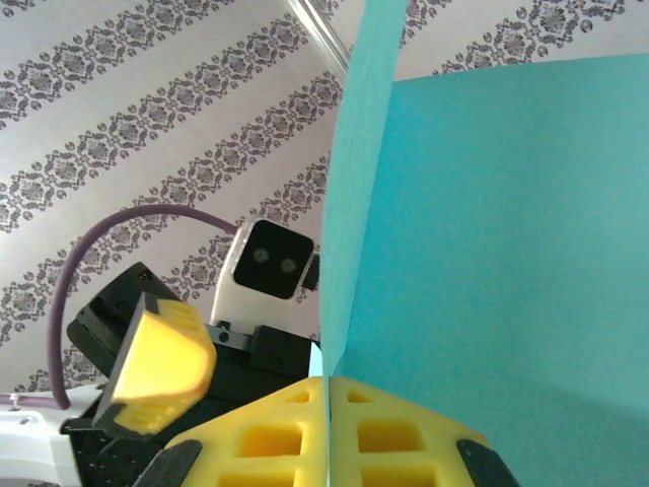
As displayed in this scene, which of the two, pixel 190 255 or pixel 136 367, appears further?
pixel 190 255

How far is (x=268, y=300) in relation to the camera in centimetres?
24.0

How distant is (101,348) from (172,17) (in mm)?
701

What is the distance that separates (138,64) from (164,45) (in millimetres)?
62

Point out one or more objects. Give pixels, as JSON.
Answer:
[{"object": "paper", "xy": [508, 254]}]

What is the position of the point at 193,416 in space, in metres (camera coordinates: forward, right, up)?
(0.205, -0.068, -0.087)

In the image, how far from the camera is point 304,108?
2.657 ft

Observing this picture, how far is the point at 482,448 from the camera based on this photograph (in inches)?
2.42

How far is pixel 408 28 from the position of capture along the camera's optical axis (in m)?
0.66

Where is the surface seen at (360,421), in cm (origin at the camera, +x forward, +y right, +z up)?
(7.1, 0.6, -3.1)

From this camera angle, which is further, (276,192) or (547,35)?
(276,192)

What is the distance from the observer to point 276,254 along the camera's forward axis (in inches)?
9.41

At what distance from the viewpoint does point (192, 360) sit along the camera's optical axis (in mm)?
141

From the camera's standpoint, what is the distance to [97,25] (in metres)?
0.70

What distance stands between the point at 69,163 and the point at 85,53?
0.661 feet

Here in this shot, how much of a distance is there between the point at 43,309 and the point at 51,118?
323mm

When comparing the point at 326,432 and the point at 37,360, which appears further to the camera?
the point at 37,360

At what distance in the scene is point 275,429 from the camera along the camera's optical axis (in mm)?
71
